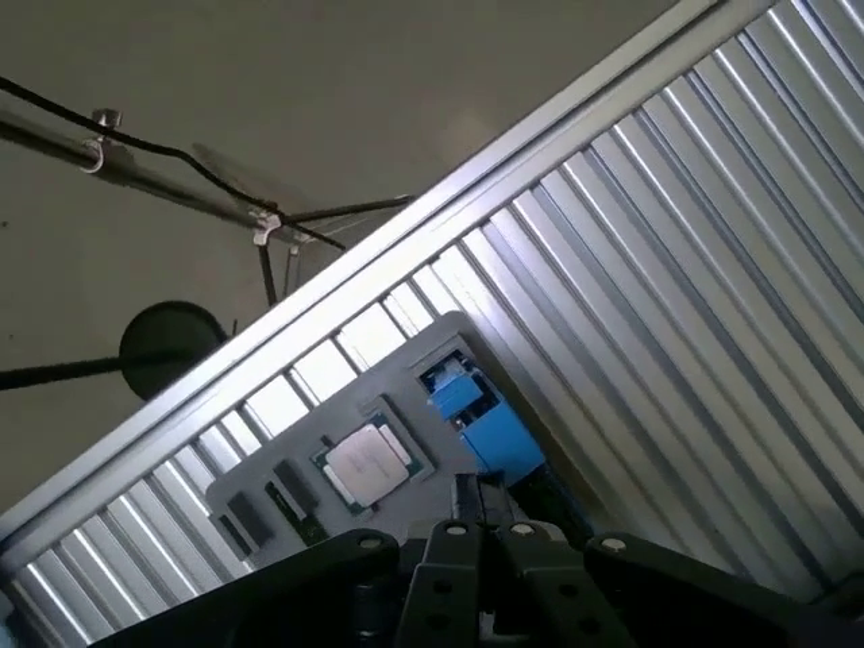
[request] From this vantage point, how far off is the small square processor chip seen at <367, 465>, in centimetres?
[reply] About 32.7 centimetres.
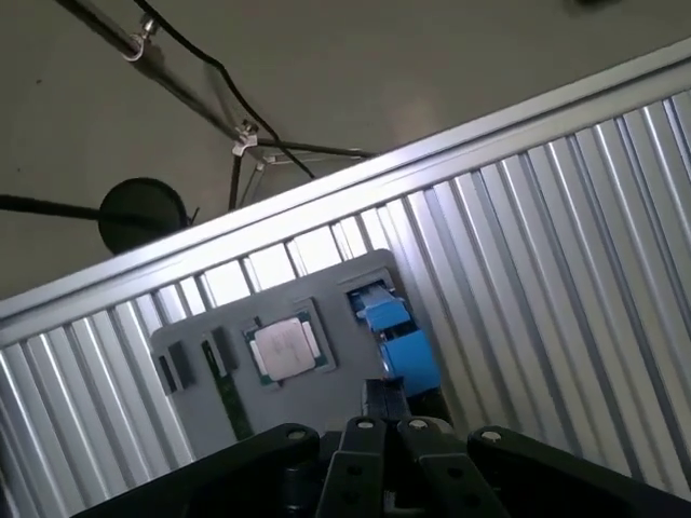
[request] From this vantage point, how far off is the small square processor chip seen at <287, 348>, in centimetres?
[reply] About 32.6 centimetres.
